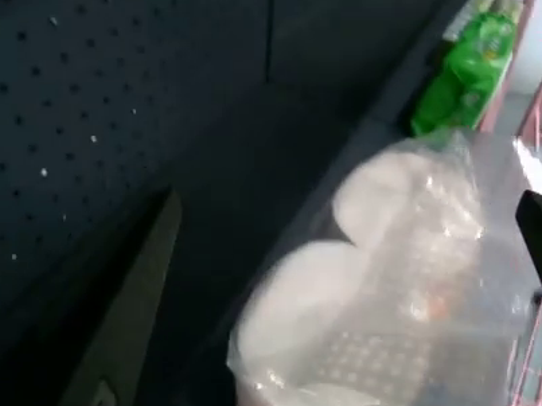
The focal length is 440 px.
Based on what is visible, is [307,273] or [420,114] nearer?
[307,273]

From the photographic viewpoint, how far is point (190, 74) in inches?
19.09

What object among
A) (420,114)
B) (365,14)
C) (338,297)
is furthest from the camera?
(365,14)

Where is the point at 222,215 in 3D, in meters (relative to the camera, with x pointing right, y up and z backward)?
(-0.047, -0.013, -0.449)

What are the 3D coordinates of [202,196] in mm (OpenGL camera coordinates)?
(-69, 6, -465)

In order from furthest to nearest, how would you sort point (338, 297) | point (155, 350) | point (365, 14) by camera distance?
point (365, 14) → point (155, 350) → point (338, 297)

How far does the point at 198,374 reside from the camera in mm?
341

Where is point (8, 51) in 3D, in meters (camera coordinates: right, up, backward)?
(-0.174, 0.101, -0.316)

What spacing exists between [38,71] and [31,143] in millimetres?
53

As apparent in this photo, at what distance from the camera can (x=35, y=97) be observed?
343mm

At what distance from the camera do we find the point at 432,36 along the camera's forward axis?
745mm

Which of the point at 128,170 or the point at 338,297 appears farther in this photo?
the point at 128,170

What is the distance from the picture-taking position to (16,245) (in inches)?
14.43

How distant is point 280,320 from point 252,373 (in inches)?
0.89

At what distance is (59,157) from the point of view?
0.38m

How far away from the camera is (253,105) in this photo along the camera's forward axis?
22.86 inches

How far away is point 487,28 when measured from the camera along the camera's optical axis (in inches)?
21.01

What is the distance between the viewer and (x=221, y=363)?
0.35 meters

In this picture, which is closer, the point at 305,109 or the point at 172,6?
the point at 172,6

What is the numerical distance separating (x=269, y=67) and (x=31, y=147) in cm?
35.7

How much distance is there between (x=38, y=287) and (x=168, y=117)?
0.668 feet

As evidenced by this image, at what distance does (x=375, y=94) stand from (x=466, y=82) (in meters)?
0.15

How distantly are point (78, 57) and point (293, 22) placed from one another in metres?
0.38
